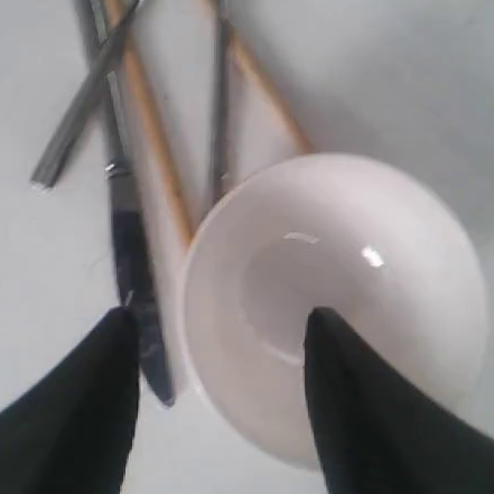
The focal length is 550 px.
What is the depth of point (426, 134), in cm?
25.3
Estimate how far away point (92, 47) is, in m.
0.230
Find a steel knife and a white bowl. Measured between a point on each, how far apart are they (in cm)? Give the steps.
Steel knife: pixel (133, 271), depth: about 22.4 cm
White bowl: pixel (341, 294), depth: about 23.0 cm
Gap across the image: about 8.6 cm
Depth gap = 23.0 - 22.4 = 0.6 cm
Straight-line distance = sqrt(gap across the image^2 + depth gap^2) = sqrt(8.6^2 + 0.6^2) = 8.6 cm
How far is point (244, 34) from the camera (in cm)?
24.6
